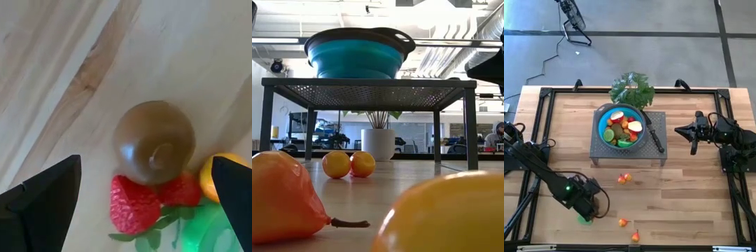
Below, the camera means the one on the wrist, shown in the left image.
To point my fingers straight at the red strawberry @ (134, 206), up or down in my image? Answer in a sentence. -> In my own camera frame, to point at the red strawberry @ (134, 206) I have to go down.
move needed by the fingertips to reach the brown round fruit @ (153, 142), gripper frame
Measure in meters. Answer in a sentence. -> For the jaws to reach the brown round fruit @ (153, 142), they need to travel 0.005 meters right, 0.007 meters up and 0.014 meters forward.
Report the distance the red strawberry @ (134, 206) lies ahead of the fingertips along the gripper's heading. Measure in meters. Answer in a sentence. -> In the pointing direction, the distance still to close between the jaws and the red strawberry @ (134, 206) is 0.010 meters.
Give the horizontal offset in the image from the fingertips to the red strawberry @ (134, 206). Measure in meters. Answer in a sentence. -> To be in line with the red strawberry @ (134, 206), the fingertips should slide 0.005 meters left.
